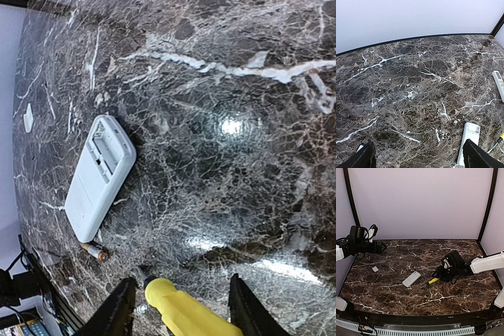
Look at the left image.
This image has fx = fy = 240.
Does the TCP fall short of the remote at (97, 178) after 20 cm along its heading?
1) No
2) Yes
1
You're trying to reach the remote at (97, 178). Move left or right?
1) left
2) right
1
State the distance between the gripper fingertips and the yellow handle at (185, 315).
1.2 cm
